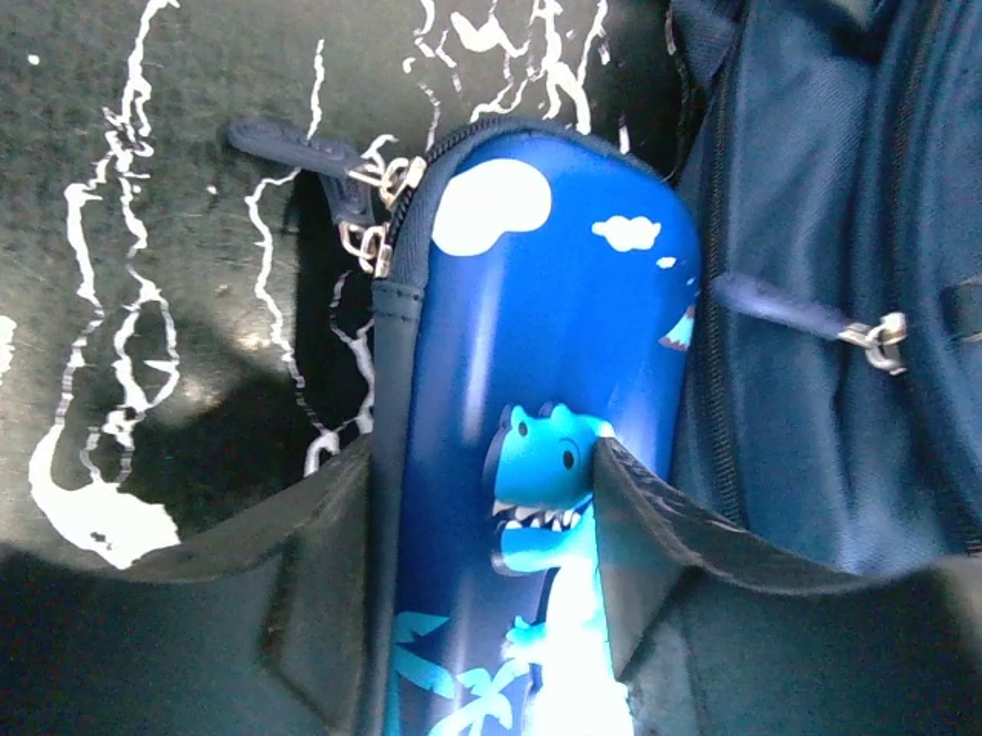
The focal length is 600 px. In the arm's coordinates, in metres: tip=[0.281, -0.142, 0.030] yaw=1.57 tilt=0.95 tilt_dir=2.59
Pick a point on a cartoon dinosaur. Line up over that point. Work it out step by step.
Cartoon dinosaur: pixel (548, 460)
Going straight down, the gripper lands at: (435, 434)
Gap right in the picture ≈ -0.005 m, ignoring height (the point only appears right of the landing spot because of the viewpoint)
Gap up in the picture ≈ 0.005 m, ignoring height (the point only appears below the landing spot because of the viewpoint)
Picture right, in the arm's axes = (cos(yaw), sin(yaw)) = (cos(1.57), sin(1.57)) = (0.001, 1.000)
Picture up, in the arm's axes = (-sin(yaw), cos(yaw)) = (-1.000, 0.001)
Move = gap right * picture right + gap up * picture up = -0.005 * (0.001, 1.000) + 0.005 * (-1.000, 0.001) = (-0.005, -0.005) m
New position = tip + move = (0.281, -0.142) + (-0.005, -0.005) = (0.276, -0.147) m
Distance to move = sqrt((-0.005)^2 + (-0.005)^2) = 0.007 m
Lined up before the move (within 0.02 m)? 0.007 < 0.02, so yes
